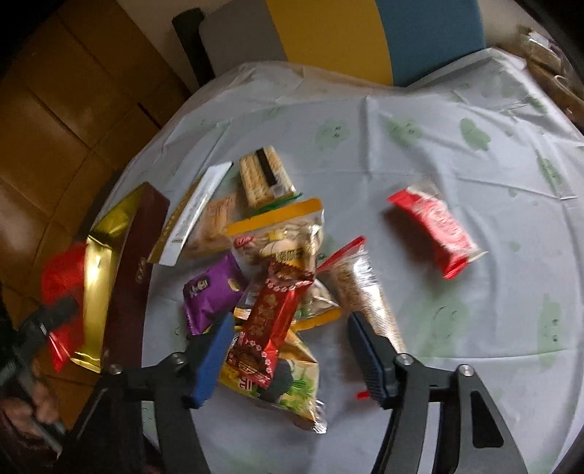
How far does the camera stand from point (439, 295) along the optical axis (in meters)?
0.140

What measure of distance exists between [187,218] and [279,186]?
10.2 cm

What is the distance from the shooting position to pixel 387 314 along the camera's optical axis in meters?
0.130

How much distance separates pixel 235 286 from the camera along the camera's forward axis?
18.0 centimetres

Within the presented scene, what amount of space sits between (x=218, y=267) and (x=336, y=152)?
180 mm

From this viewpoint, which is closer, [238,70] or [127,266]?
[127,266]

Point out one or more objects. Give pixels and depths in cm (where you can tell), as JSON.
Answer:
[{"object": "separate red snack pack", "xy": [438, 230], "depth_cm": 14.4}, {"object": "red patterned packet", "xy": [270, 321], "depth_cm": 13.4}, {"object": "wooden floor", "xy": [65, 109]}]

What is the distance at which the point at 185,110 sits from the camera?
0.626 meters

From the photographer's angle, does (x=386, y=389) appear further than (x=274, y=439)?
No

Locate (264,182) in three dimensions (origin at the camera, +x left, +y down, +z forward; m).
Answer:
(0.026, -0.076, 0.226)

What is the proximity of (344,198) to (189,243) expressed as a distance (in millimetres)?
161

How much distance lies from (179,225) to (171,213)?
0.113 m

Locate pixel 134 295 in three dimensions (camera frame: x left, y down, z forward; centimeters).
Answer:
(18.5, 4.9, 21.7)

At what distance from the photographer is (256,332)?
13.2 centimetres

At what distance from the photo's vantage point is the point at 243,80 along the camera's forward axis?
0.576 meters

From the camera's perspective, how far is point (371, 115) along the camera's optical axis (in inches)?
9.64

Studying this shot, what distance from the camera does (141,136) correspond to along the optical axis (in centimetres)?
92.8

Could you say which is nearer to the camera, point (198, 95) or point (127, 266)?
point (127, 266)
